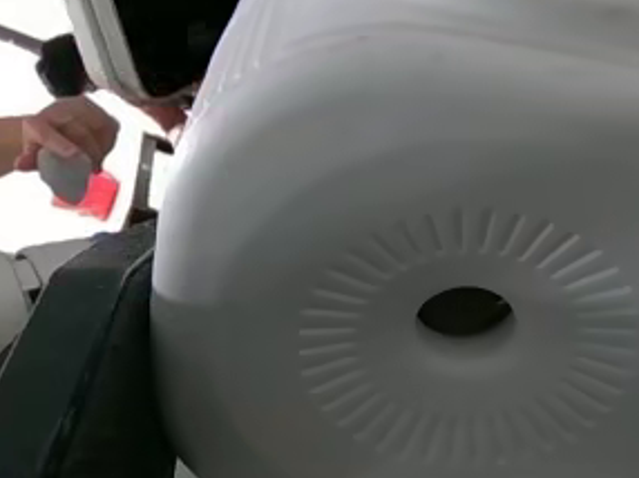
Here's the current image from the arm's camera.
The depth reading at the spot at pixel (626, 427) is 0.081 m.
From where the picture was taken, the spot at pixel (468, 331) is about 0.081 m away.
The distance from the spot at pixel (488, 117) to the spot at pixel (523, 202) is 0.008 m.
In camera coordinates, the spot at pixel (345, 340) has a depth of 0.078 m.
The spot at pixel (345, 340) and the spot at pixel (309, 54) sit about 0.026 m from each other.
